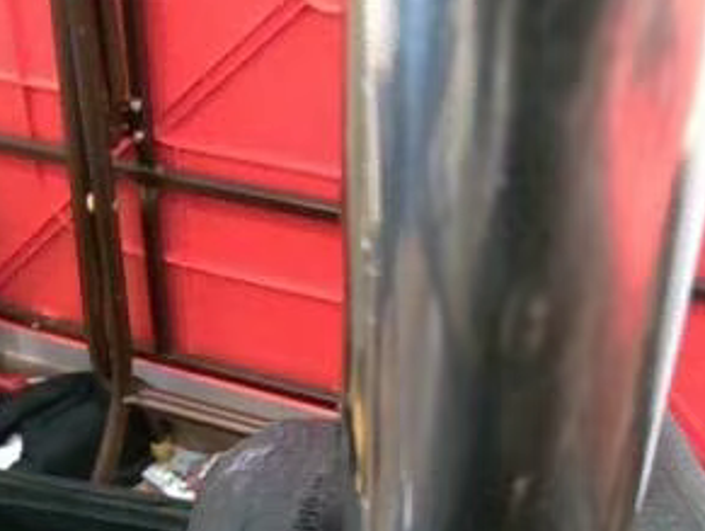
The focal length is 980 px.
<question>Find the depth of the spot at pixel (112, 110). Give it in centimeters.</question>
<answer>I'd say 86.5 centimeters.</answer>
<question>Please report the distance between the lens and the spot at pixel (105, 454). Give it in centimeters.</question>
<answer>It's 101.0 centimeters away.</answer>
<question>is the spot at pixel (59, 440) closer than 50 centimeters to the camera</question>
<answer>no</answer>
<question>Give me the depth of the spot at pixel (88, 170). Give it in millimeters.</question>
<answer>Estimated at 874 millimeters.</answer>
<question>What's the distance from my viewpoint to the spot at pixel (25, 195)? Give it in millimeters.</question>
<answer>1003 millimeters from the camera.</answer>
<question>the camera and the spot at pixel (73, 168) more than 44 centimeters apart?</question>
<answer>yes</answer>
